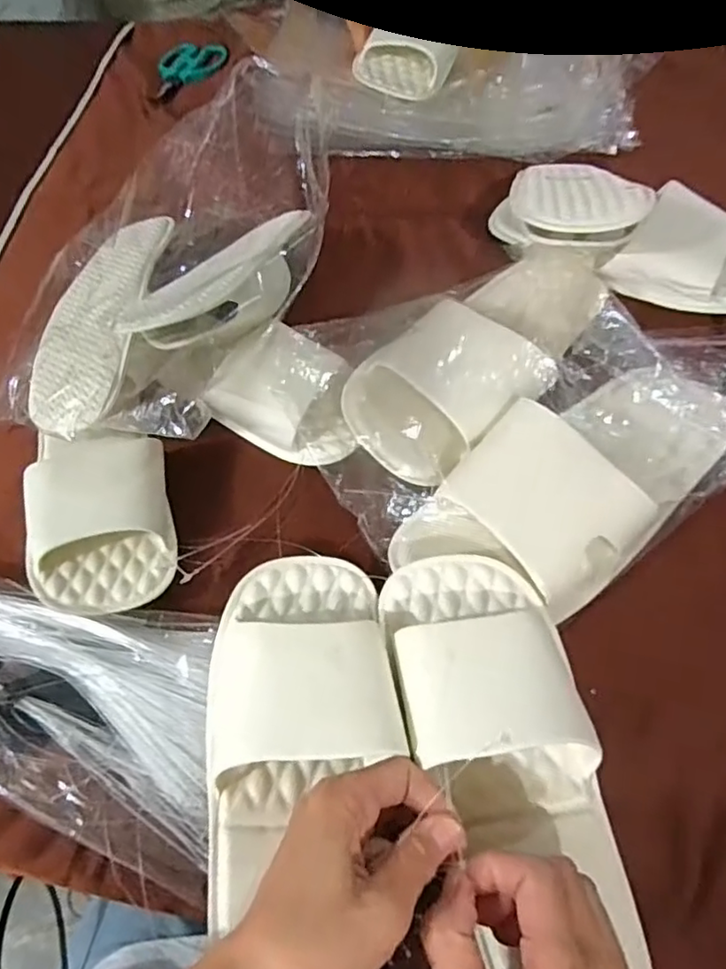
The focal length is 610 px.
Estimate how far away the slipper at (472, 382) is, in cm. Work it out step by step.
Edge pixels: (367, 451), (591, 258)
True size parallel to the image plane ≈ 22.6 cm
Apparent size = sqrt((591 - 367)^2 + (451 - 258)^2) = 296 px
Depth = focal length * true size / apparent size = 610 * 22.6 / 296 = 46.6 cm
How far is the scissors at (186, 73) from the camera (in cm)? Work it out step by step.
Edge pixels: (155, 96), (229, 53)
True size parallel to the image plane ≈ 10.8 cm
Apparent size = sqrt((229 - 155)^2 + (96 - 53)^2) = 86 px
Depth = focal length * true size / apparent size = 610 * 10.8 / 86 = 76.6 cm
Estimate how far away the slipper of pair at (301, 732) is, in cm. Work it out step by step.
Edge pixels: (238, 583), (243, 916)
True size parallel to the image plane ≈ 17.8 cm
Apparent size = sqrt((243 - 238)^2 + (916 - 583)^2) = 333 px
Depth = focal length * true size / apparent size = 610 * 17.8 / 333 = 32.6 cm
